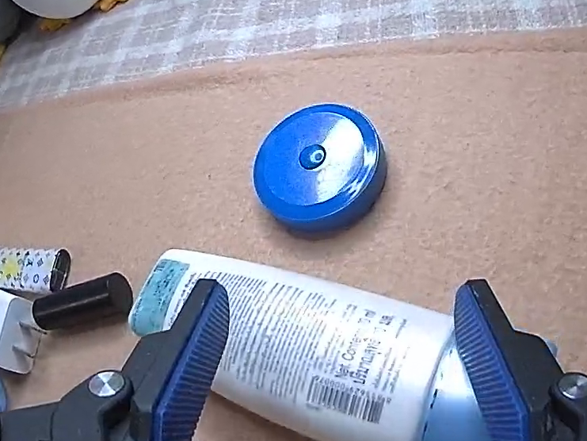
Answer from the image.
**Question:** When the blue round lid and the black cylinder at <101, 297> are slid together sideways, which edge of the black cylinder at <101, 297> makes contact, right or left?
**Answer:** right

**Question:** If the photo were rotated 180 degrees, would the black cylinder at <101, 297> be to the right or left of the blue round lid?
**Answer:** right

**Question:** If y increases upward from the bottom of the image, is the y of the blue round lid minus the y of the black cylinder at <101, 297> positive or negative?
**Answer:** positive

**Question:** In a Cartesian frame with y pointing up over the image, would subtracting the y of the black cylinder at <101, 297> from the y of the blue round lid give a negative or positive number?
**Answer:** positive

